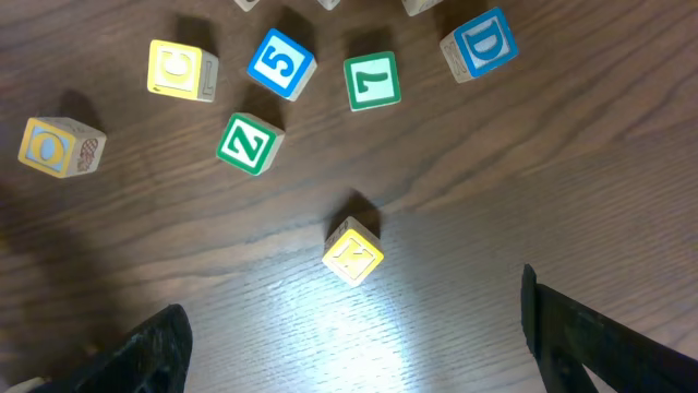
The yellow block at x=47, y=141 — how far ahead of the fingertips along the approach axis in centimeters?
~13.8 cm
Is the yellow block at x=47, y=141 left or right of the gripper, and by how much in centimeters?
18.5 cm left
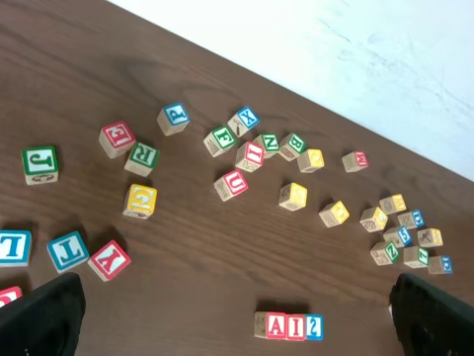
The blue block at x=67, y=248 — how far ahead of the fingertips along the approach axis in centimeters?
~18.1 cm
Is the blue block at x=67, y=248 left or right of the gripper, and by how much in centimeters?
16.5 cm left
